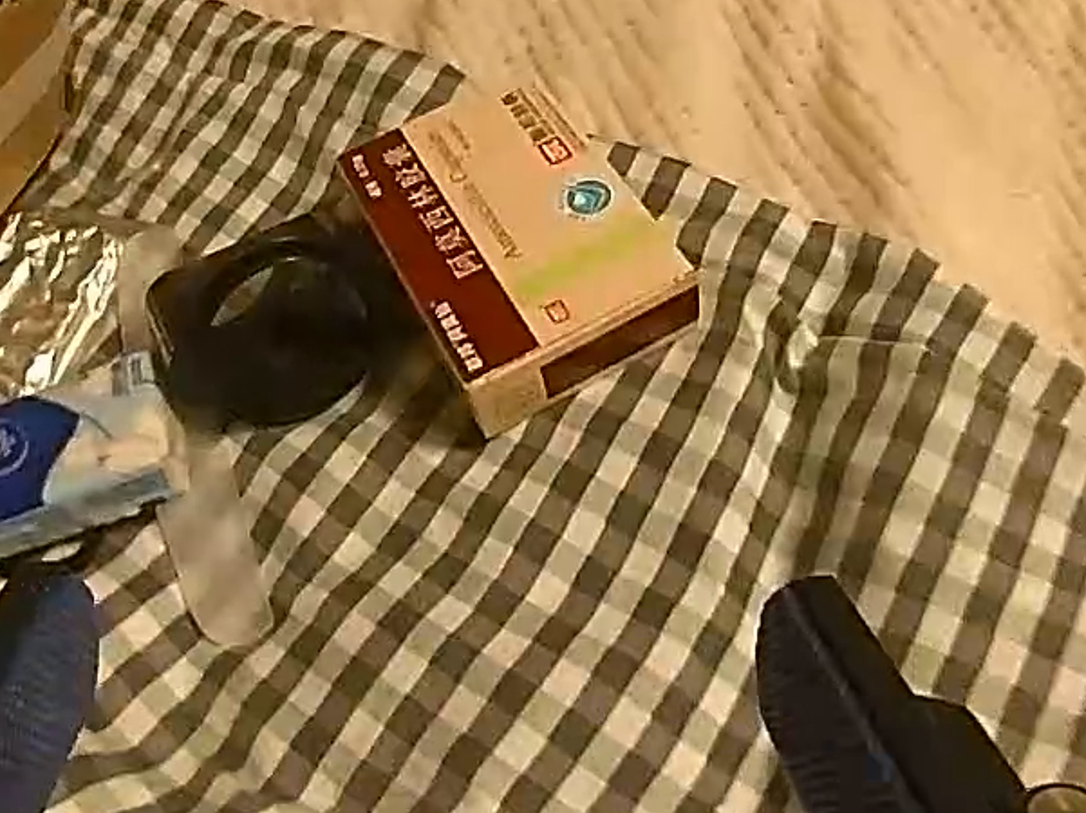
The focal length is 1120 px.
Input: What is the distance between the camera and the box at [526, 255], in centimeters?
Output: 32.0 cm.
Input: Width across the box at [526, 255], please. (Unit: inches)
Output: 2.8 in.
